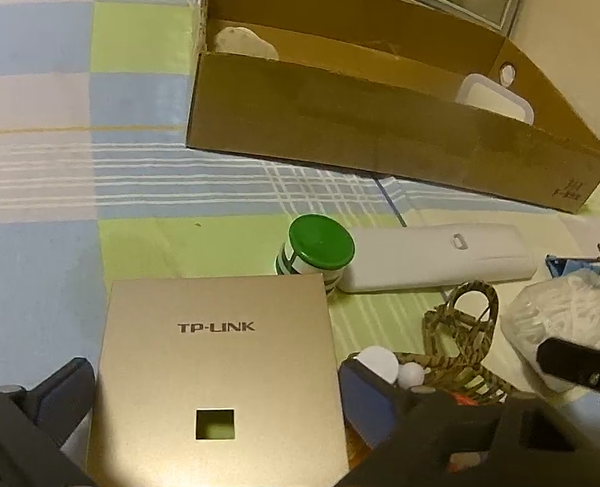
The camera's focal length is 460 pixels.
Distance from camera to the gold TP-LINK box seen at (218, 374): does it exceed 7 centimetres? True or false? true
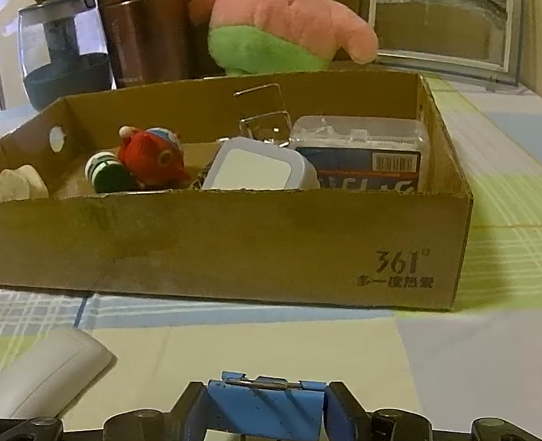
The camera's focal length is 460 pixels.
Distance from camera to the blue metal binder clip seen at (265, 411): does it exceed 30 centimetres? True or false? false
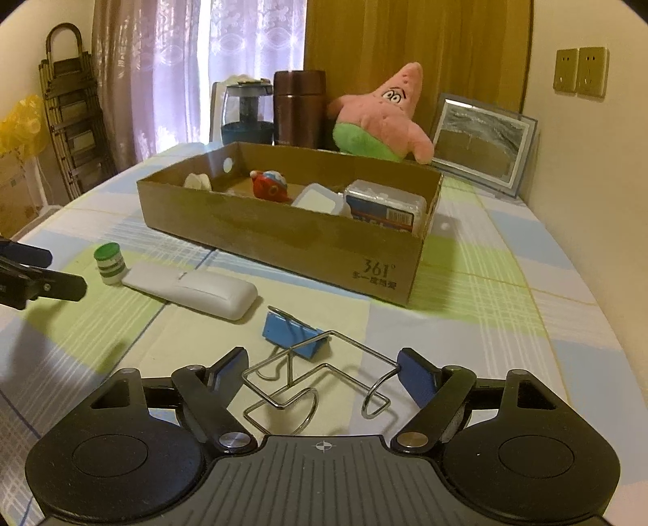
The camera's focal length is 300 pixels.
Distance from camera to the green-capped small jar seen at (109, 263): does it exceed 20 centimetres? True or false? true
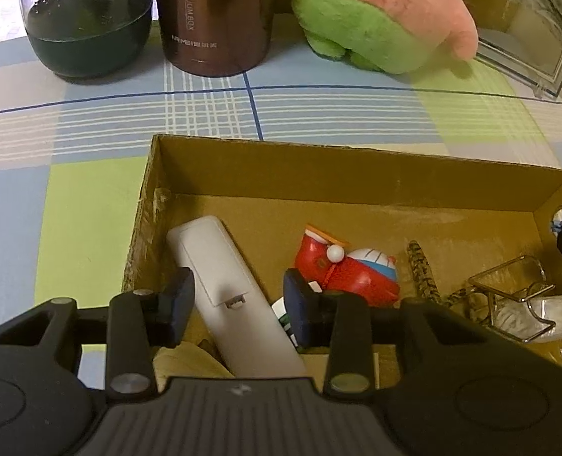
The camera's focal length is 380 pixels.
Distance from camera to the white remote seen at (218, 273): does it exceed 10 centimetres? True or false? true
